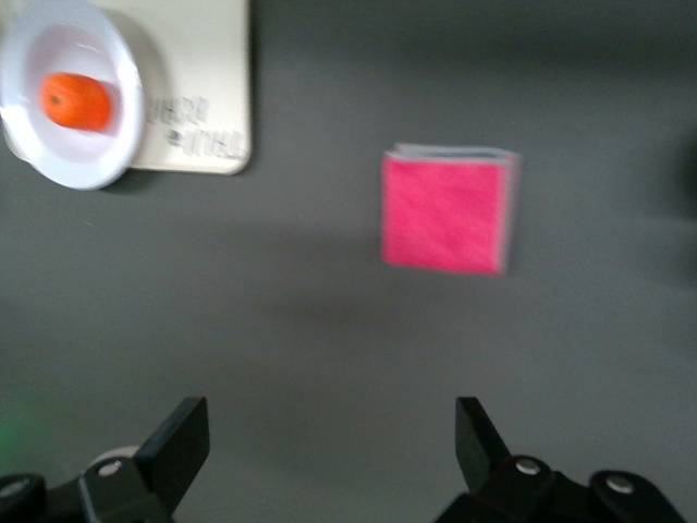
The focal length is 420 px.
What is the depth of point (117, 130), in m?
0.54
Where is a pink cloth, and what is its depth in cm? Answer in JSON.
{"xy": [448, 211], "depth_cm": 41.7}
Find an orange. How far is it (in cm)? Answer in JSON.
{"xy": [75, 100], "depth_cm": 48.8}
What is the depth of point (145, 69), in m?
0.51
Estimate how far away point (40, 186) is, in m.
0.60
